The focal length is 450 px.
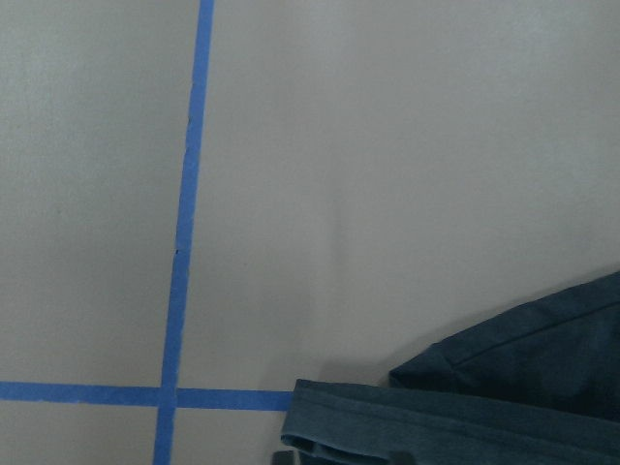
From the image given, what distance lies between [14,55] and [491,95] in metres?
0.318

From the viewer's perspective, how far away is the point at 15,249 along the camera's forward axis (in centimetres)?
27.4

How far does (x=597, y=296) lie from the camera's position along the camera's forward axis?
23.1cm

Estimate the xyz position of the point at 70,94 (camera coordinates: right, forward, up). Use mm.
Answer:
(-159, 297, 93)

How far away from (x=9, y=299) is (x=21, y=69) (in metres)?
0.158

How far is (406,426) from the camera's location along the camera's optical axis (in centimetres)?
20.8

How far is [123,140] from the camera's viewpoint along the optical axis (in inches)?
11.20

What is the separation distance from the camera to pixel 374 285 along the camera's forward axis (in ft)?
0.812

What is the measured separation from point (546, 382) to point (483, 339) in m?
0.035

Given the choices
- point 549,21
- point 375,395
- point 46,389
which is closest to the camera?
point 375,395

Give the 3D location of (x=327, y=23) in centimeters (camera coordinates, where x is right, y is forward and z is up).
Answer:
(1.1, 29.0, 13.6)

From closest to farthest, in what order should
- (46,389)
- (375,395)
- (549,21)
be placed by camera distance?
1. (375,395)
2. (46,389)
3. (549,21)

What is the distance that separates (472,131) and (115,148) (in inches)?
8.59

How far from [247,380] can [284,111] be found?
159mm

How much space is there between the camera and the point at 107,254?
0.875 ft

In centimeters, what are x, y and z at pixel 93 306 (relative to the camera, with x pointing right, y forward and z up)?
(-12.5, 26.0, -4.1)

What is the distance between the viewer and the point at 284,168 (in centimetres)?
26.9

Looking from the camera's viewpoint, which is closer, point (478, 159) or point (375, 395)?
point (375, 395)

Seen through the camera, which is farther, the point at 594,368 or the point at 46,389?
the point at 46,389

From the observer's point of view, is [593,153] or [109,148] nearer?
[593,153]

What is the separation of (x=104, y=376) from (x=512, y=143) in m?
0.266

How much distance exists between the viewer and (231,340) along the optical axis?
24.7 centimetres

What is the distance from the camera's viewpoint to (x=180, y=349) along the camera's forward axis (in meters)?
0.249
